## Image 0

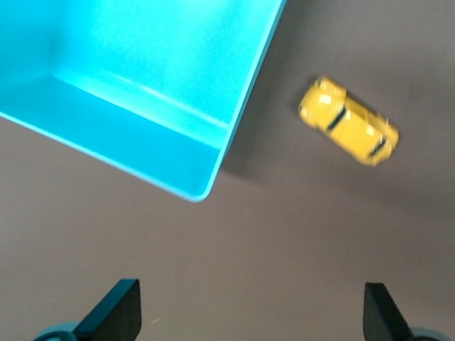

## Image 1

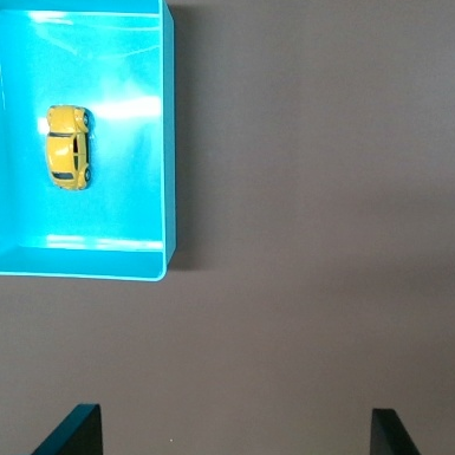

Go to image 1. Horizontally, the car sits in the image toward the left.
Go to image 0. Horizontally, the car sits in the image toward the right.
